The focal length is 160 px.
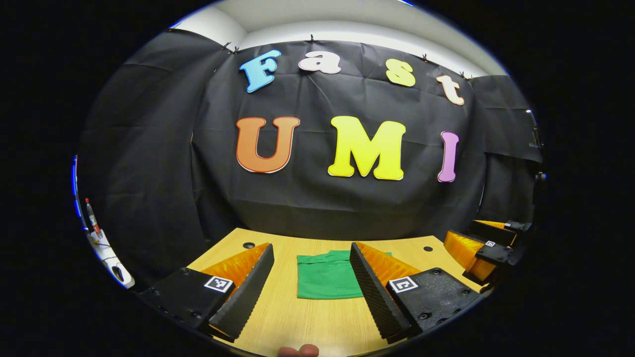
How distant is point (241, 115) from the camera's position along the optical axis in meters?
0.674

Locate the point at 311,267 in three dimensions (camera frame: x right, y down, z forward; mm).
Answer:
(-14, 343, 475)

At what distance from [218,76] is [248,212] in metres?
0.937

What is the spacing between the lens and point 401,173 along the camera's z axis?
65.0cm

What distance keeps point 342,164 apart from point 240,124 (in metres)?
0.540

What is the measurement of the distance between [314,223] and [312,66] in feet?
3.011

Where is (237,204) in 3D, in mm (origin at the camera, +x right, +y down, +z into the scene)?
(-380, 126, 694)

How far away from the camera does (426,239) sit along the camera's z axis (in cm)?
64.2

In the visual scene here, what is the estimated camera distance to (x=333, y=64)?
2.067 ft

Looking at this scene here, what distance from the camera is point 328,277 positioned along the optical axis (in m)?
0.421

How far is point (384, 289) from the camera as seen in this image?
63mm

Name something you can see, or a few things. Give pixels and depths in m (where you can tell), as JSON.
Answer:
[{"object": "shirt", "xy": [324, 276], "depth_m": 0.428}, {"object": "wooden table", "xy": [317, 317]}]

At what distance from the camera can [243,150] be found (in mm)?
683

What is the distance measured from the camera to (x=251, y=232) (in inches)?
27.60

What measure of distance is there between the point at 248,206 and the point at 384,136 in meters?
0.727
